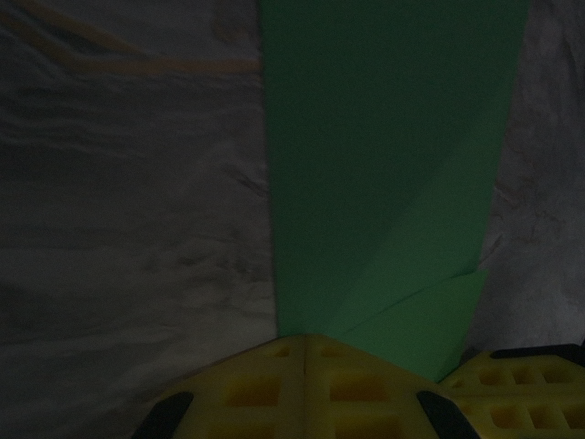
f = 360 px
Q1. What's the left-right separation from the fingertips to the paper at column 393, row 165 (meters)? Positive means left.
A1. -0.025

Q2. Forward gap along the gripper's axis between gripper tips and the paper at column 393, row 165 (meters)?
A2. 0.028

